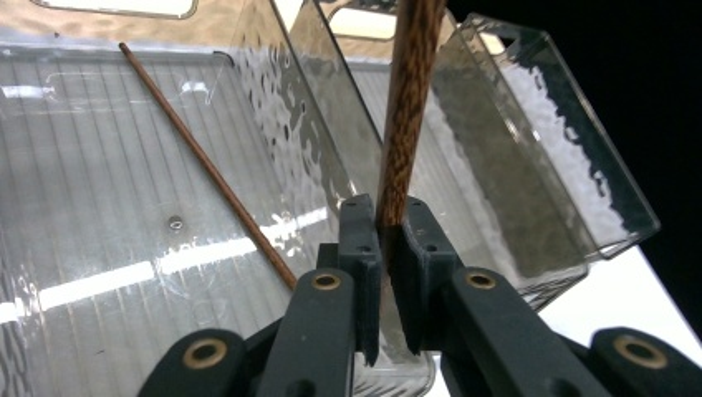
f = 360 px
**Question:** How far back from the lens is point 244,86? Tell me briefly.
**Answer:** It's about 27.1 centimetres away.

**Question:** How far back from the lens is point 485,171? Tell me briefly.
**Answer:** It's about 33.8 centimetres away.

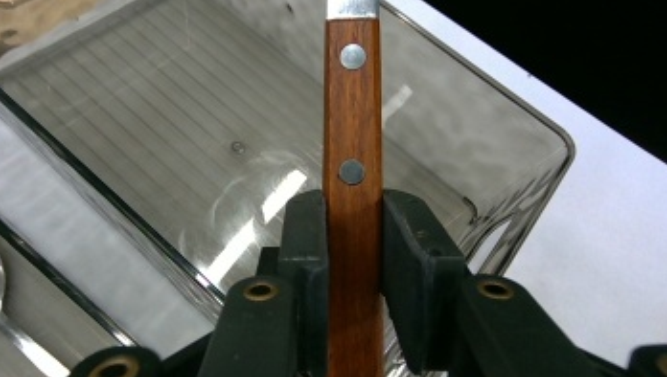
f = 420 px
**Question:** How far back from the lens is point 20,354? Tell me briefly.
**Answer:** It's about 16.8 centimetres away.

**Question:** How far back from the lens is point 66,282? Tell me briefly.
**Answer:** It's about 18.4 centimetres away.

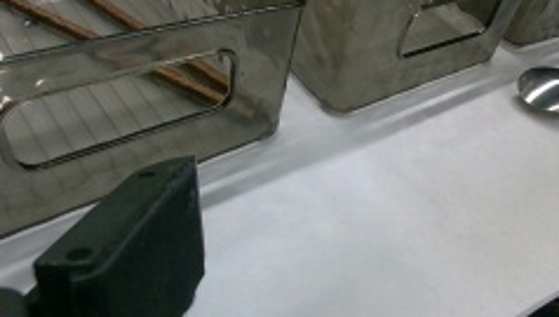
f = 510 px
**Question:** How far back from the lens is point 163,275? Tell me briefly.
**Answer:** It's about 8.2 centimetres away.

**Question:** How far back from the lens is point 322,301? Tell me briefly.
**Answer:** It's about 20.0 centimetres away.

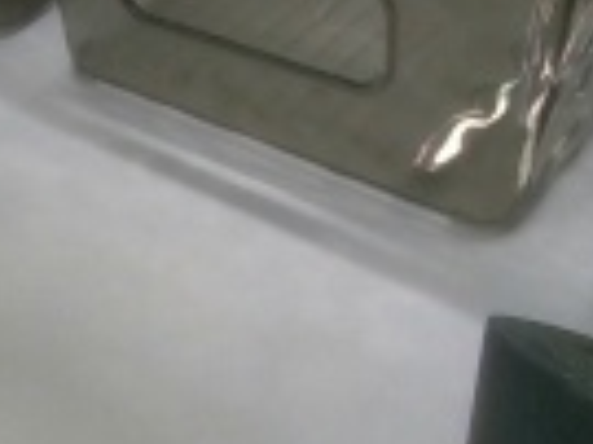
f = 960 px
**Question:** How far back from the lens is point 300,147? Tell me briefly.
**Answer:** It's about 26.8 centimetres away.

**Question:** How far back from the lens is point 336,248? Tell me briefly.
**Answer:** It's about 25.0 centimetres away.

